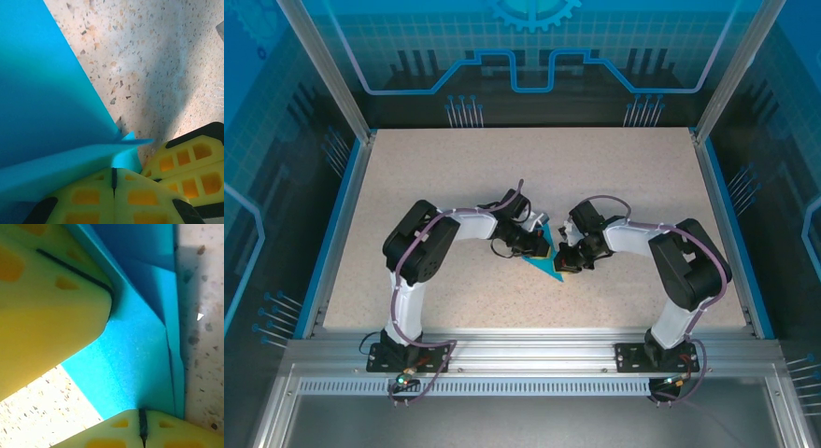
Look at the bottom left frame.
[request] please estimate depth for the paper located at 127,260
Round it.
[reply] 0.07 m
